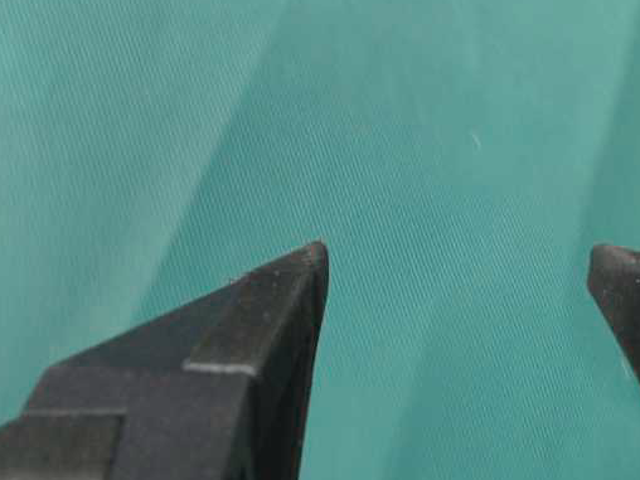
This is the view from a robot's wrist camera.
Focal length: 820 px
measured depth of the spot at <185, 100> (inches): 10.1
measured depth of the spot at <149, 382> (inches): 3.3
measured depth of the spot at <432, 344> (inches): 10.3
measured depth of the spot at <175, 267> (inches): 9.6
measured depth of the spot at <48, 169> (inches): 9.4
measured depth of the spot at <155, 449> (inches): 2.9
